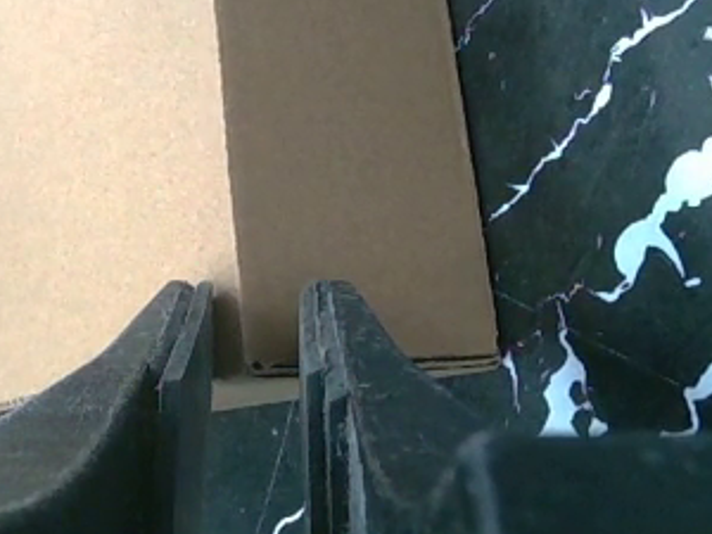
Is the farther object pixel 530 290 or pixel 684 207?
pixel 530 290

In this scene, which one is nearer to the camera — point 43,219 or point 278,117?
point 278,117

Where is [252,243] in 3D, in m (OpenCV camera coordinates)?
(-0.016, -0.004, 0.148)

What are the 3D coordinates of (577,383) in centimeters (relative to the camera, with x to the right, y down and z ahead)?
(4.0, 2.1, 17.2)

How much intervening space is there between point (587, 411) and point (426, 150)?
56 mm

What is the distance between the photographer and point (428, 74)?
185 millimetres

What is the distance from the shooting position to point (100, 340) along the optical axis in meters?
0.175

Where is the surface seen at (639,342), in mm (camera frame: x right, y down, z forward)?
(48, 13, 162)

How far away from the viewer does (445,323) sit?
0.569 feet

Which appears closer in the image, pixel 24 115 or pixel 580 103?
pixel 580 103

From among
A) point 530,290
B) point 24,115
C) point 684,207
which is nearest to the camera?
point 684,207

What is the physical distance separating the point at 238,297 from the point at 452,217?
0.175 ft

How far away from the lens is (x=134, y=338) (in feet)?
0.381

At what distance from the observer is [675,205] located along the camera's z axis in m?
0.157

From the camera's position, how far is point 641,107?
0.162m

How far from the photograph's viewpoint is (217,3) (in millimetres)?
154

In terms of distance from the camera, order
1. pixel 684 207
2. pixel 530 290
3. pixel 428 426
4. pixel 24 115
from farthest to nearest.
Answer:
pixel 24 115 > pixel 530 290 > pixel 684 207 > pixel 428 426

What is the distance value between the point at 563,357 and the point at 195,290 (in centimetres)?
7.0

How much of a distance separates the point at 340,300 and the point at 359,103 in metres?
0.054

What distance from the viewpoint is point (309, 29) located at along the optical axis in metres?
0.165

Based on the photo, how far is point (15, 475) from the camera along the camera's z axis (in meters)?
0.070

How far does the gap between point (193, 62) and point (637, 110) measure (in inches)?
3.04

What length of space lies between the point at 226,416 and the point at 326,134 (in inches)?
4.67
